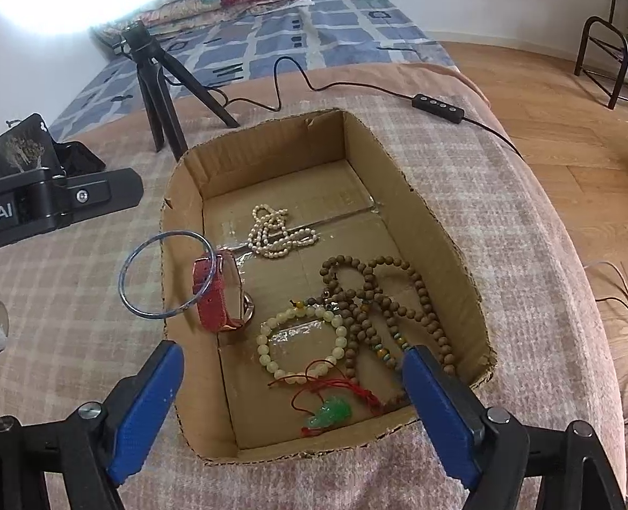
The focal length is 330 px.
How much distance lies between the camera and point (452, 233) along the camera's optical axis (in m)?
0.266

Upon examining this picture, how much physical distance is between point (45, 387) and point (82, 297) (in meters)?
0.104

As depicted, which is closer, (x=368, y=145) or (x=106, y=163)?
(x=368, y=145)

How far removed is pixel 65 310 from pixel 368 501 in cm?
32.7

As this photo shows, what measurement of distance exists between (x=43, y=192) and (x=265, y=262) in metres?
0.201

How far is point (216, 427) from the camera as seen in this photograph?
174 millimetres

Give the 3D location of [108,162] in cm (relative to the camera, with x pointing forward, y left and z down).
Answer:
(41.0, 30.4, -13.9)

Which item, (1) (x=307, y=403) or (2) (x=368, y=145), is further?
(2) (x=368, y=145)

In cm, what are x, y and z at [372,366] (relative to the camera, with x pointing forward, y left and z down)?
(20.7, -3.9, 7.3)

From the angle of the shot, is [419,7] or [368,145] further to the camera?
[419,7]

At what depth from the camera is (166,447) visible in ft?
0.629

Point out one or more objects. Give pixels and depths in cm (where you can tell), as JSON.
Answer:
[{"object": "pearl necklace", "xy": [280, 231]}, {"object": "brown bead necklace", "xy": [374, 301]}, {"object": "clear blue bangle", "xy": [132, 271]}, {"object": "black snack bag", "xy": [14, 153], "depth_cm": 29.6}, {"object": "cardboard box", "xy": [435, 229], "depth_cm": 20.2}, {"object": "black tripod", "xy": [153, 97], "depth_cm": 28.7}]

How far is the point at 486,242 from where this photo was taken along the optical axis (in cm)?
25.6

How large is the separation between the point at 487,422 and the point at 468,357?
11.5 cm

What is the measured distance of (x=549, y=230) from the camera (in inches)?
10.45

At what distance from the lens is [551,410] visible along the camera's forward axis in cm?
17.1

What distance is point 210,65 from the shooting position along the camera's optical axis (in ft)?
2.015

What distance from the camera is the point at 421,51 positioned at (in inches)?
20.96
